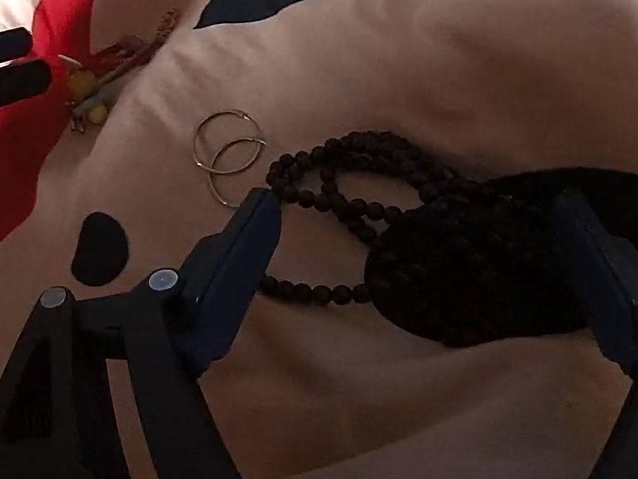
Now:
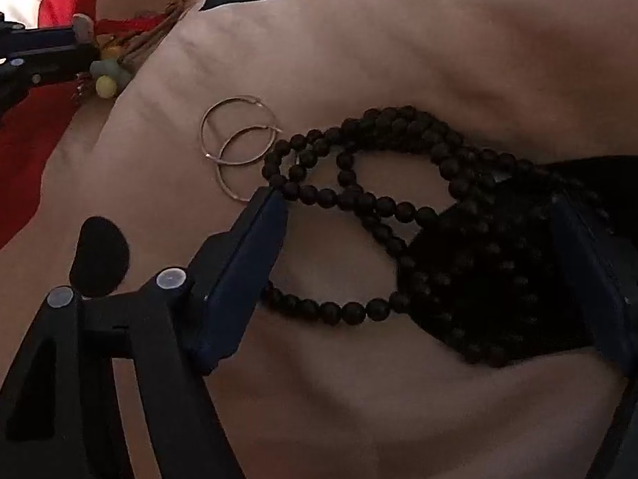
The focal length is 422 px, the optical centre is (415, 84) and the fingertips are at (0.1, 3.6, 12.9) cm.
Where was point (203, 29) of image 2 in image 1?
[196, 46]
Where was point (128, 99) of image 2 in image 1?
[125, 106]
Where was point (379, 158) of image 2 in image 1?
[358, 175]
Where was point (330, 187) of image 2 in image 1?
[311, 189]
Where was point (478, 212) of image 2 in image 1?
[448, 210]
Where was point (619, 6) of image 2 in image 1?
[571, 37]
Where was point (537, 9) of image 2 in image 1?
[499, 38]
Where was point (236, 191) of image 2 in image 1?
[226, 198]
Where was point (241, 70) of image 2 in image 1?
[231, 86]
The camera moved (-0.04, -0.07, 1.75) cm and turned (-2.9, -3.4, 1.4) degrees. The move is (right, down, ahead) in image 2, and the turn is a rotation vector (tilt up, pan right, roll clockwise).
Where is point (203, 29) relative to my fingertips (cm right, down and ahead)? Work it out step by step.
In image 1: (196, 46)
Lens distortion: too large to triangulate
Depth ≈ 16.2 cm
Right of the camera ≈ -9.0 cm
Down from the camera ≈ -2.4 cm
Offset = (right, down, depth) - fingertips = (-9.0, -2.4, 16.2) - (0.1, 3.6, 12.9) = (-9.1, -6.0, 3.3) cm
Between the fingers? no
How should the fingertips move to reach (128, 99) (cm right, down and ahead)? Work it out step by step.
In image 1: (125, 106)
Lens distortion: too large to triangulate
Depth ≈ 14.5 cm
Right of the camera ≈ -11.8 cm
Down from the camera ≈ 0.6 cm
Offset = (right, down, depth) - fingertips = (-11.8, 0.6, 14.5) - (0.1, 3.6, 12.9) = (-11.9, -3.0, 1.6) cm
Between the fingers? no
